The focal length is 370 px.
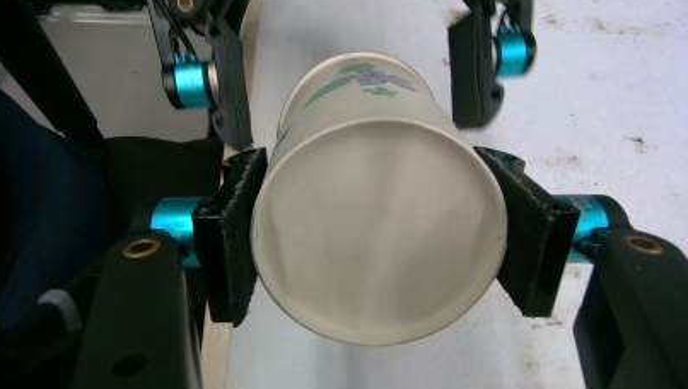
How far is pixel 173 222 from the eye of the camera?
7.9 centimetres

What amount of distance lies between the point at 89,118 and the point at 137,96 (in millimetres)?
679

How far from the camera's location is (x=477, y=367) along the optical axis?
0.176 metres

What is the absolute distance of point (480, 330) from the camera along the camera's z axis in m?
0.184

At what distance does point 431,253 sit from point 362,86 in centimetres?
4.6

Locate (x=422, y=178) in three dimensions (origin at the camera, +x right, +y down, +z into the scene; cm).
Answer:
(1.7, -0.3, 7.9)

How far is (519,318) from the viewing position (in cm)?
18.8

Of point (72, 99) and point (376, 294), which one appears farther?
point (72, 99)

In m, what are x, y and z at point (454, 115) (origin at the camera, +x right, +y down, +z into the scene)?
(0.044, -0.031, 0.147)

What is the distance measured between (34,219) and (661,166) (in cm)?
41.8

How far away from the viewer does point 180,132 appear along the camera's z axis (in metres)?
0.999

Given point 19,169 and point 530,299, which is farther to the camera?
point 19,169

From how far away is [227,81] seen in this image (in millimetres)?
123

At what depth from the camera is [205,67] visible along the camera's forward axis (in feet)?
0.400

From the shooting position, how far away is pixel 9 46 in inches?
14.39

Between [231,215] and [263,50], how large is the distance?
0.787 feet

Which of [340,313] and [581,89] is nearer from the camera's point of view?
[340,313]

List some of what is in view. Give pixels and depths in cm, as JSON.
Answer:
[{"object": "paper cup", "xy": [374, 222], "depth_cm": 8.2}]
